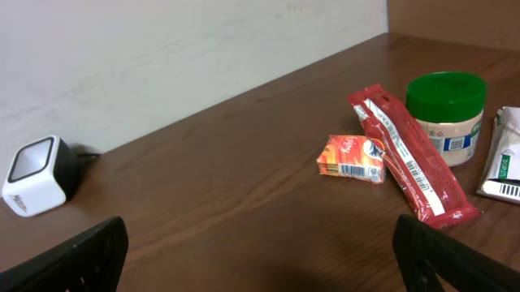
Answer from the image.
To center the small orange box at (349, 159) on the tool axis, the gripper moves 4.0 inches to the right and 2.6 inches down.
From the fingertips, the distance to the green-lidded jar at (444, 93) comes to 10.1 inches.
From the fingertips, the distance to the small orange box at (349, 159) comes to 9.0 inches.
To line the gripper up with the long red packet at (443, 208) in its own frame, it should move 6.4 inches to the right and 3.0 inches down.
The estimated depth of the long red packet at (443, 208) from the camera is 9.1 inches.
